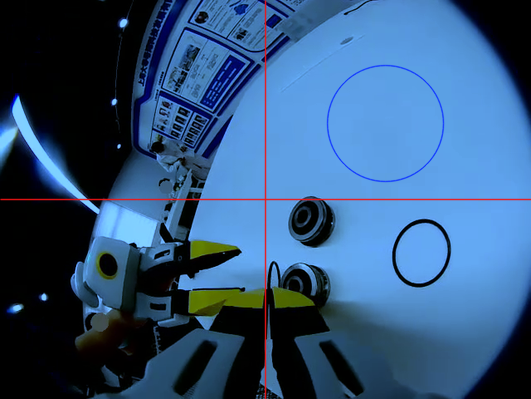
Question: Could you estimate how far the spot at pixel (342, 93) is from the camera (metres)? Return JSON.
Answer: {"value_m": 0.200}

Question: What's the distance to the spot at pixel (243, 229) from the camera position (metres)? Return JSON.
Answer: {"value_m": 0.280}

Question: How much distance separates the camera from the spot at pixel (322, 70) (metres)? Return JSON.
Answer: {"value_m": 0.274}

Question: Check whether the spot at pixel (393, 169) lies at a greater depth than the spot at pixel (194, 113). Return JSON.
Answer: {"value": false}

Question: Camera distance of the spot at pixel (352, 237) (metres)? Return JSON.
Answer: {"value_m": 0.128}

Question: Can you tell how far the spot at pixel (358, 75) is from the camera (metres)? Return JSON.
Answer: {"value_m": 0.182}

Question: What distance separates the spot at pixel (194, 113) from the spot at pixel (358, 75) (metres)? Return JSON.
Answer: {"value_m": 2.955}

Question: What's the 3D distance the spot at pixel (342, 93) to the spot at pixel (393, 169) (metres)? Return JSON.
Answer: {"value_m": 0.158}

